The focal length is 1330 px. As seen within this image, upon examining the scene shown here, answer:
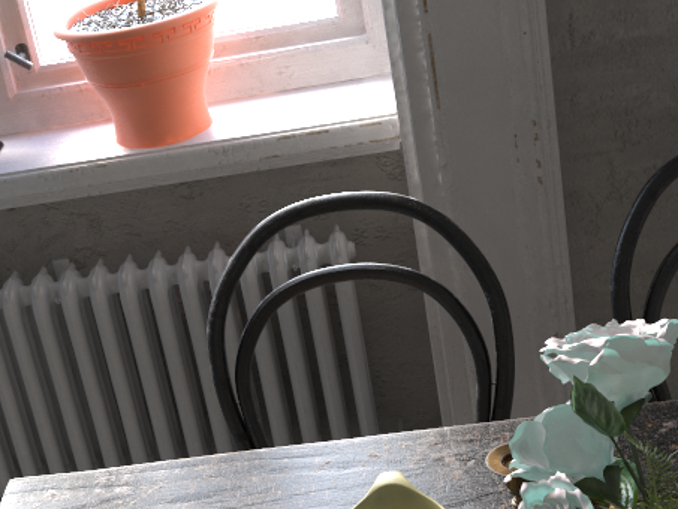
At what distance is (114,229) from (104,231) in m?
0.02

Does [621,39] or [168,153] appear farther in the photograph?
[168,153]

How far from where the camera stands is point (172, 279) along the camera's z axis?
2126 millimetres

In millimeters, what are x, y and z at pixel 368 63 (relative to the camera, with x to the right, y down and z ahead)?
(48, -316, 2207)

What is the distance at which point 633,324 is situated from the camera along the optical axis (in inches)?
36.6

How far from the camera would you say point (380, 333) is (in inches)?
88.6

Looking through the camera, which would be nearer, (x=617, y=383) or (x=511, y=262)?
(x=617, y=383)

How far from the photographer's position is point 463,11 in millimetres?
1769

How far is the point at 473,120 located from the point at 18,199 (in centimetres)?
76

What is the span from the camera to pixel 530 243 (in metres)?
1.91

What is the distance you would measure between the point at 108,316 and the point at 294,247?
12.6 inches

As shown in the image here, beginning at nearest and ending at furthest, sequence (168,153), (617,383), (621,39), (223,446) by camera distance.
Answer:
(617,383) → (621,39) → (168,153) → (223,446)

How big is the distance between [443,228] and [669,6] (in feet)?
1.41

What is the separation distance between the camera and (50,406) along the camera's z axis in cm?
224

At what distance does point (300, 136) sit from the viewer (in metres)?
2.04

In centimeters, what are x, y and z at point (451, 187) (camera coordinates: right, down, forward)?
(16, -9, 187)

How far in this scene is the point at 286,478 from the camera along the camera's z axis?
1509 mm

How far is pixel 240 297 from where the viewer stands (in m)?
2.22

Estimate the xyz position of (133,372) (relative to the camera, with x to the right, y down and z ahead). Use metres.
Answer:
(-0.35, 0.20, 2.25)

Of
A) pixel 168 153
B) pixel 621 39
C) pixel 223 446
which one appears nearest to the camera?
pixel 621 39

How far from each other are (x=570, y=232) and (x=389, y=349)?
0.45m

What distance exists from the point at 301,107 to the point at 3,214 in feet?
1.71
